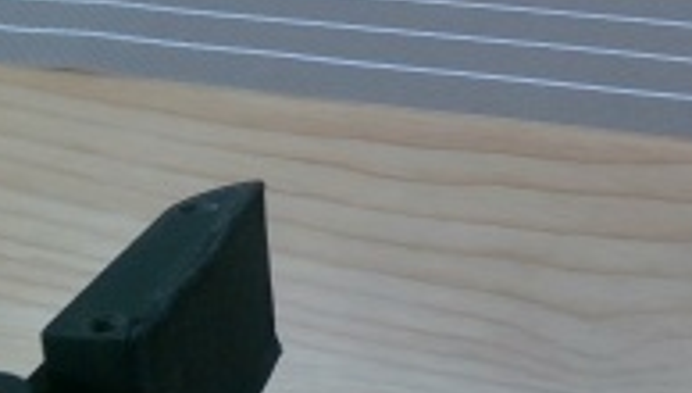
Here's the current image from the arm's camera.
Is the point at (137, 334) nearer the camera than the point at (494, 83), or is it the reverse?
point at (137, 334)

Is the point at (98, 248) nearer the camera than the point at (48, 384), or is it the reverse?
point at (48, 384)

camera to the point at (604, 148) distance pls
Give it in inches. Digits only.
6.8

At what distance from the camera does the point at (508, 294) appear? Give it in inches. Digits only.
6.2

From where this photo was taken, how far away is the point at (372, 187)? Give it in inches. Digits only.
7.0

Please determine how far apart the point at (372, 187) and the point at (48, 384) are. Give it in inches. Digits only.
4.5

